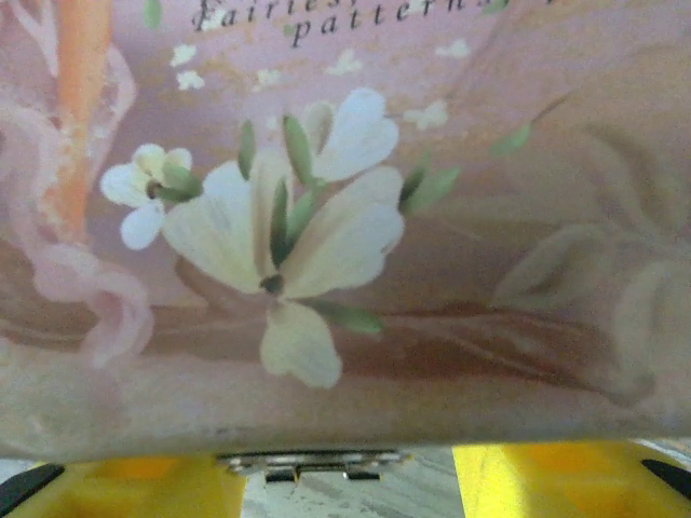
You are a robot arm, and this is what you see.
From this vantage point, how far off is point x=626, y=459?
1) 0.01 m
2) 0.13 m
3) 0.03 m
4) 0.06 m
Answer:
4
i need the depth for point x=502, y=452
1) 0.16 m
2) 0.07 m
3) 0.10 m
Answer:
2
From the viewpoint of this shot, is point x=340, y=164 under 0.09 m away?
1) Yes
2) No
Answer:
1
What distance is point x=353, y=219 from the camera at?
1) 0.06 m
2) 0.03 m
Answer:
1
How far off is point x=181, y=490 from whoever took this picture?
1) 0.09 m
2) 0.06 m
3) 0.13 m
Answer:
2
For this image, determine the depth of point x=464, y=189.
1) 0.01 m
2) 0.05 m
3) 0.10 m
4) 0.03 m
Answer:
2
How far away from the viewer does point x=120, y=215 sit?
1) 0.18 m
2) 0.06 m
3) 0.03 m
4) 0.10 m
Answer:
2
